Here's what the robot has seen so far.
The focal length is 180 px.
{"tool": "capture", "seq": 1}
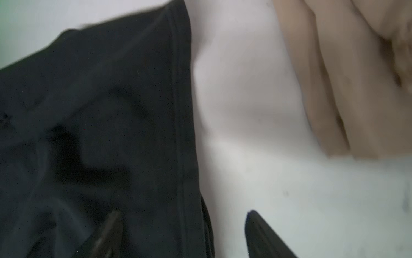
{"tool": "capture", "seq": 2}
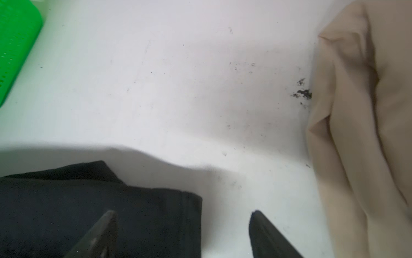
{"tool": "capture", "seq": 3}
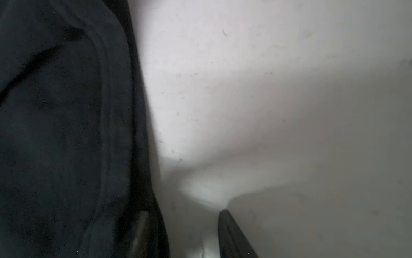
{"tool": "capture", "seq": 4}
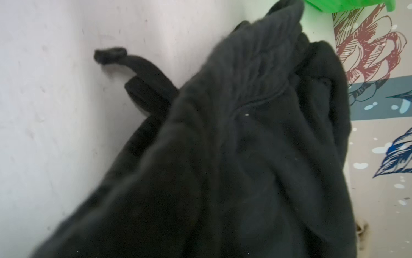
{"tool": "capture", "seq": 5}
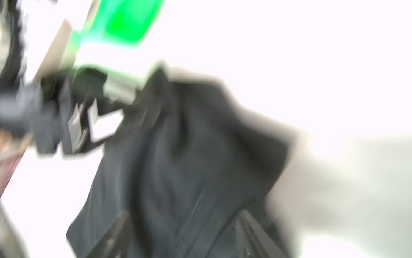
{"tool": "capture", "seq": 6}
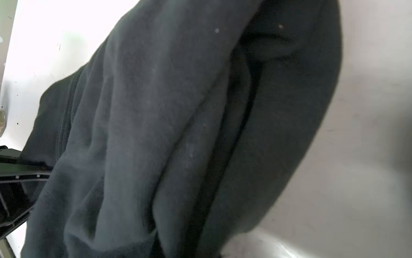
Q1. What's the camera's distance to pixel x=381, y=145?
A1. Close to 10.7 cm.

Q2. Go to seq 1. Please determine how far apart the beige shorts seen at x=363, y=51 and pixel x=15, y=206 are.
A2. It comes to 37.6 cm.

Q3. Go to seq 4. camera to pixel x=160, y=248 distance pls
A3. Around 6.8 cm.

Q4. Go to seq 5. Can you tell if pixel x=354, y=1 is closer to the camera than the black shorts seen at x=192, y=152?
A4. no

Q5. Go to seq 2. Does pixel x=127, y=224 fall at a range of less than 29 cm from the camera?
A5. yes

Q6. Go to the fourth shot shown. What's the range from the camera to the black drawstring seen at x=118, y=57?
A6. Roughly 9.3 cm from the viewpoint.

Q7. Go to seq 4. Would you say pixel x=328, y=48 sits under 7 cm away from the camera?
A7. no

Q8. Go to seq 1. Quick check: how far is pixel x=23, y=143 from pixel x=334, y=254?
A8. 32.9 cm or so.

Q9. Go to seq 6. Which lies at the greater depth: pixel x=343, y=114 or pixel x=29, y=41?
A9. Pixel x=29, y=41 is the farther one.

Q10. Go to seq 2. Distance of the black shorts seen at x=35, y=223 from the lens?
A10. It's about 16.7 cm away.

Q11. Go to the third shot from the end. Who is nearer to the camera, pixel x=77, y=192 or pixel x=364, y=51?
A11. That's pixel x=77, y=192.

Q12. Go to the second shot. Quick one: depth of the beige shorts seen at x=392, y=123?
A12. 16.3 cm.

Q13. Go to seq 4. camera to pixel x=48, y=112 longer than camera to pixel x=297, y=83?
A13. no

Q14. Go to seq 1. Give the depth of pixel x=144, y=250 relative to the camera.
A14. Pixel x=144, y=250 sits about 17.3 cm away.

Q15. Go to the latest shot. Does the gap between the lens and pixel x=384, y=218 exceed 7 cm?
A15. yes

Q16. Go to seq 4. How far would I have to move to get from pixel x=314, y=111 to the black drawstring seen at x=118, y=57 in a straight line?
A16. 13.8 cm or so.

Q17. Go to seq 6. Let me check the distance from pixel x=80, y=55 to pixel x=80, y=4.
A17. About 7.9 cm.

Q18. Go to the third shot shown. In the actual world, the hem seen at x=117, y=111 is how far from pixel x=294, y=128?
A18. approx 9.3 cm

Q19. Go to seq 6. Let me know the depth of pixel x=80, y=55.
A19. That's 23.9 cm.

